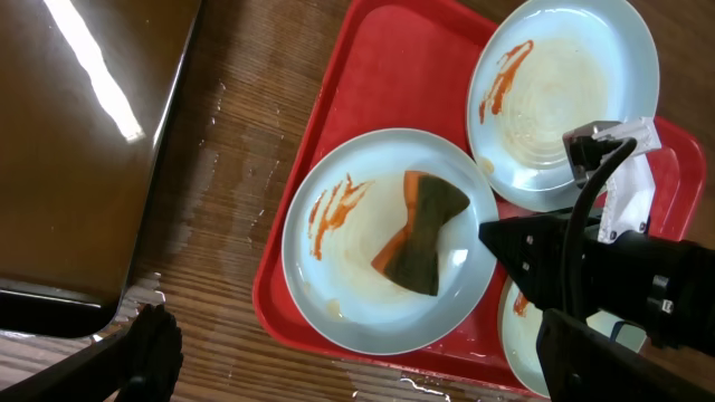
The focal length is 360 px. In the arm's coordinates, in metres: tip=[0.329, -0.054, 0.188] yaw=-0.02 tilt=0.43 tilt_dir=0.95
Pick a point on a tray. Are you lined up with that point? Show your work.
Tray: at (410, 44)
Where the gripper would land: (294, 220)
Offset right in the image ≈ 0.094 m
Offset up in the image ≈ 0.141 m
Image right, in the arm's axes = (cos(yaw), sin(yaw)) = (cos(-0.02), sin(-0.02)) = (1.000, -0.020)
Image up, in the arm's axes = (-sin(yaw), cos(yaw)) = (0.020, 1.000)
Move = offset right × image right + offset up × image up = 0.094 × (1.000, -0.020) + 0.141 × (0.020, 1.000) = (0.097, 0.139) m
Target = tip + move = (0.329, -0.054) + (0.097, 0.139) = (0.426, 0.085) m
Distance to move = √(0.097² + 0.139²) = 0.169 m
Lined up (within 0.02 m)? 0.169 ≥ 0.02, so no
